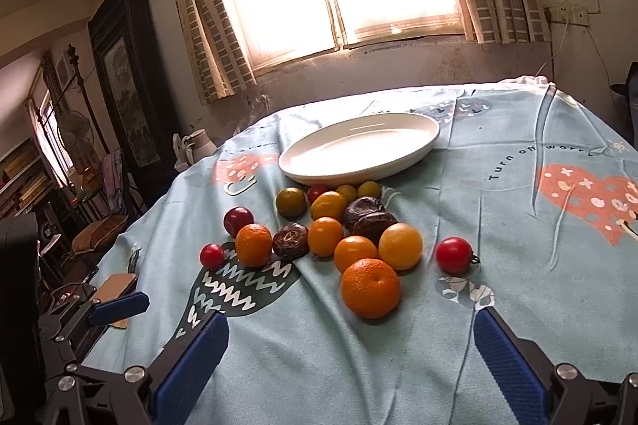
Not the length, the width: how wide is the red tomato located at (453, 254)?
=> 1.2 in
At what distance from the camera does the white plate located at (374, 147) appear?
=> 18.5 in
